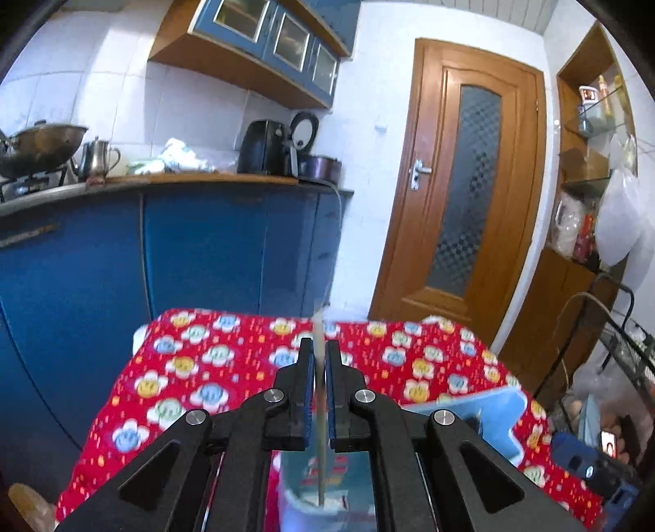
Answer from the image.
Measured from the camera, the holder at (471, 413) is 15.1 cm away.
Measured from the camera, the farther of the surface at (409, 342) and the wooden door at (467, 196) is the wooden door at (467, 196).
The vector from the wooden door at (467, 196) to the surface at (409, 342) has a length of 117.7 cm.
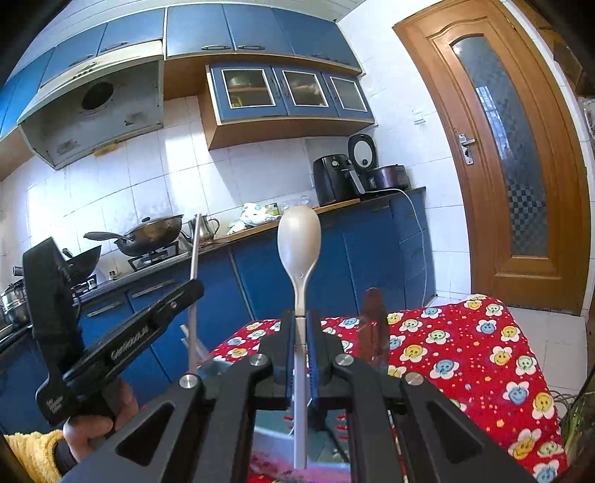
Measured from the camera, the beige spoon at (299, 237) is 13.3 cm away.
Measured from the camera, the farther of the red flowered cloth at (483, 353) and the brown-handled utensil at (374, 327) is the red flowered cloth.
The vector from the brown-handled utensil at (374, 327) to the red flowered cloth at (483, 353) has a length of 23.2 cm.
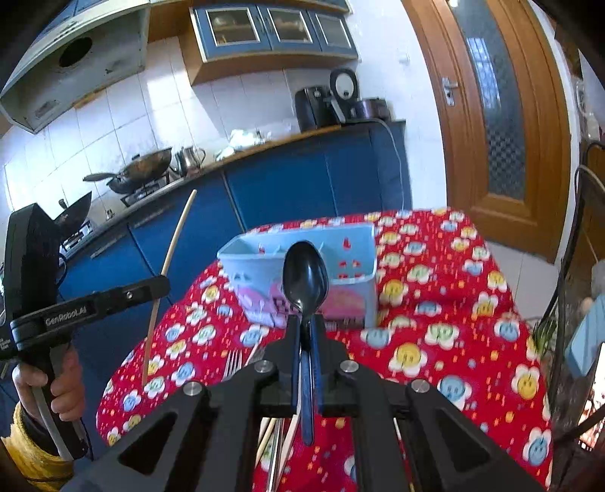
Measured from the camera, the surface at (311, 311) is 12.1 cm away.
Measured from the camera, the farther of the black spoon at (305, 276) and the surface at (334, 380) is the black spoon at (305, 276).
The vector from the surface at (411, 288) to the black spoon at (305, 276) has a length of 22.0 cm.
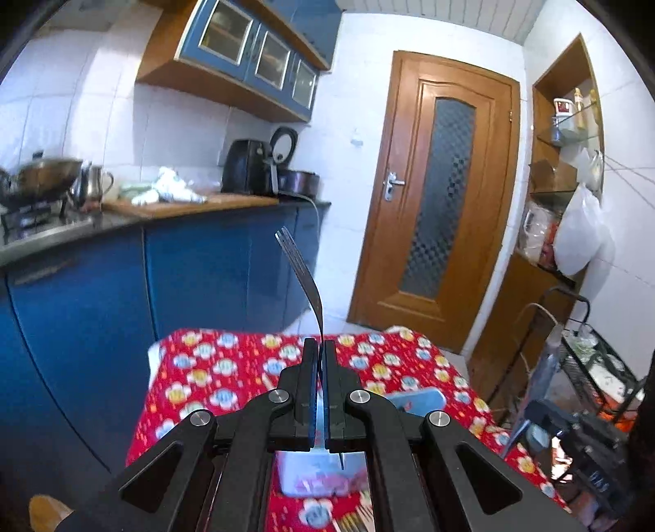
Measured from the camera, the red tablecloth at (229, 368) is 39.0 cm away.
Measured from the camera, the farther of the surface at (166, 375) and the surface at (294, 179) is the surface at (294, 179).
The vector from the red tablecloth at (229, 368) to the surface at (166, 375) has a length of 11.1 cm.
